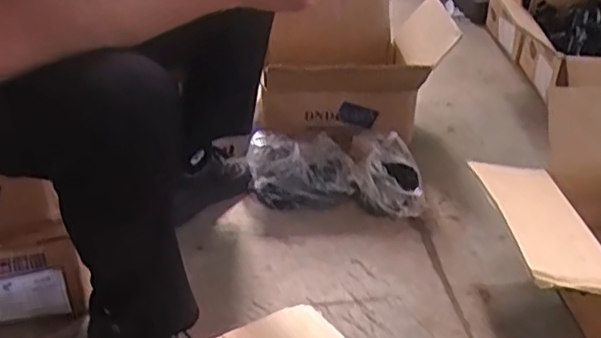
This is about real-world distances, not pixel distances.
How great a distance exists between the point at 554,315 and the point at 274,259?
0.43 m

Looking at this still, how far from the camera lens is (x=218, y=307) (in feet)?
3.17

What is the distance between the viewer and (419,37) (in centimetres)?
146.9

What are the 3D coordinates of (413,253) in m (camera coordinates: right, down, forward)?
(0.193, 0.144, 1.099)

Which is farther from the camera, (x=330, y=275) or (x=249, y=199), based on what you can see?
(x=249, y=199)

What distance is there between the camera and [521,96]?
66.38 inches

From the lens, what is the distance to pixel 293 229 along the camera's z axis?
44.22 inches

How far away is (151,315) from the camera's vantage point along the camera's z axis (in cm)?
76.3

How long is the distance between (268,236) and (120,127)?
543 millimetres

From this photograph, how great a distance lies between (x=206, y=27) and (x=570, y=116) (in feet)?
2.19

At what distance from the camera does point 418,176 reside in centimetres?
123.1

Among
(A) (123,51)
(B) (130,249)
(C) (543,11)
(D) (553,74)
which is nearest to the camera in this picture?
(A) (123,51)

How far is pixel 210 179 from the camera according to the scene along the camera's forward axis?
3.730 ft

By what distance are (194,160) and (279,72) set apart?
0.743 ft

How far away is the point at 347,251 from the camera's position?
109.1 centimetres

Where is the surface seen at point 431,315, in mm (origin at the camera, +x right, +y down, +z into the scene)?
(198, 221, 973)

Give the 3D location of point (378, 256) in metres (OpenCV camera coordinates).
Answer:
(0.131, 0.147, 1.086)

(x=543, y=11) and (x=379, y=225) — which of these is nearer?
(x=379, y=225)

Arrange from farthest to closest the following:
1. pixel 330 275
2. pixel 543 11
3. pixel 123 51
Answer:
1. pixel 543 11
2. pixel 330 275
3. pixel 123 51

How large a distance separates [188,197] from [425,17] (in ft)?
2.34

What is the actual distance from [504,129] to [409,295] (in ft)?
2.01

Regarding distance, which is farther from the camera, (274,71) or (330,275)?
(274,71)

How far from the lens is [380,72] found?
1255 millimetres
